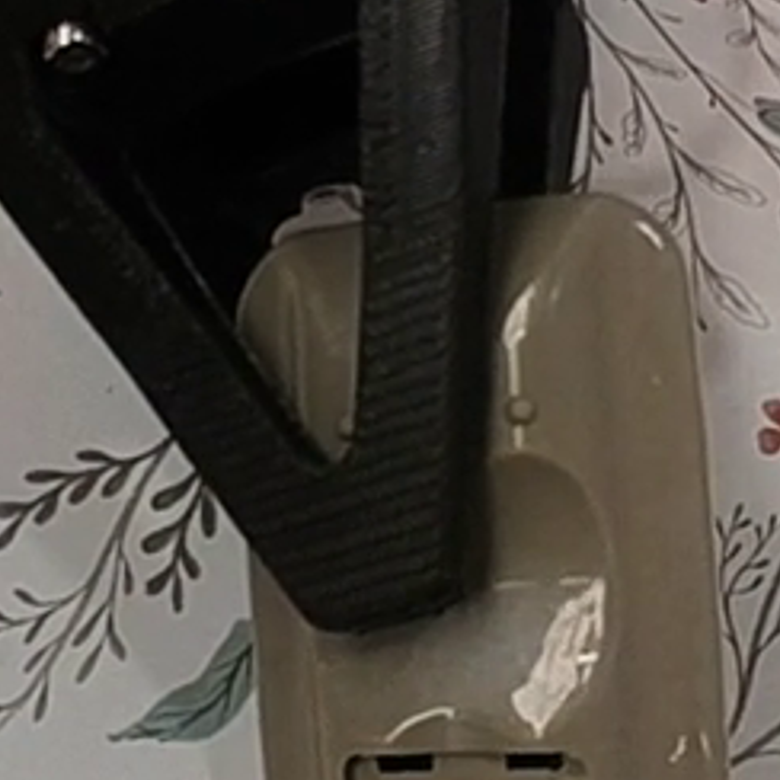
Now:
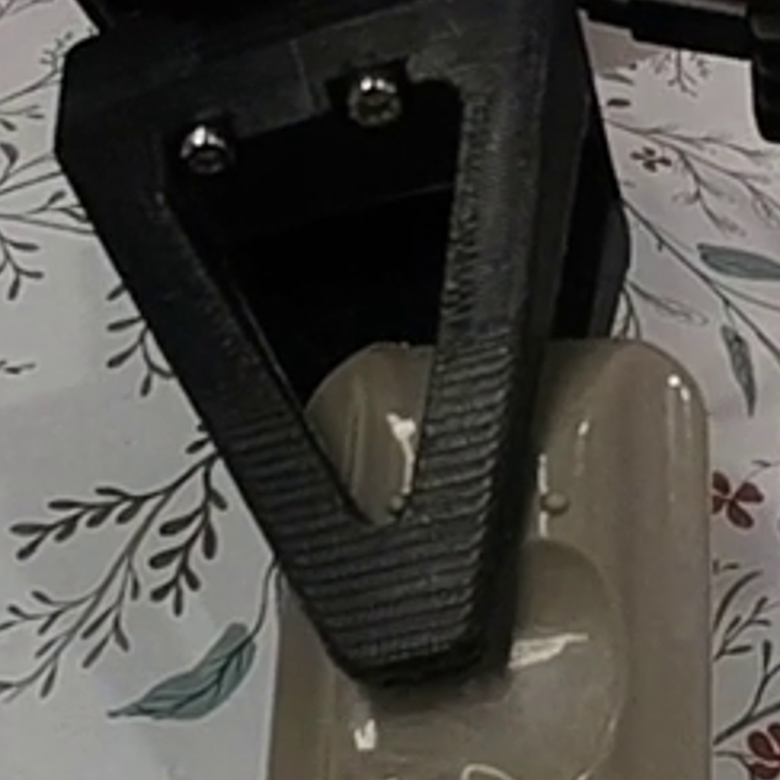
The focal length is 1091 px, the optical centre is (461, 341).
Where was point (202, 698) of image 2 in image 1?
[210, 713]
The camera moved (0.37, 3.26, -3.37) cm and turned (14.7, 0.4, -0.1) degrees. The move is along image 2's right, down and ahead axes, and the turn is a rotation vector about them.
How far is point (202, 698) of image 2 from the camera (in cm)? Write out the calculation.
Match in image 1: (210, 713)
Lens distortion: too large to triangulate
Depth ≈ 16.2 cm
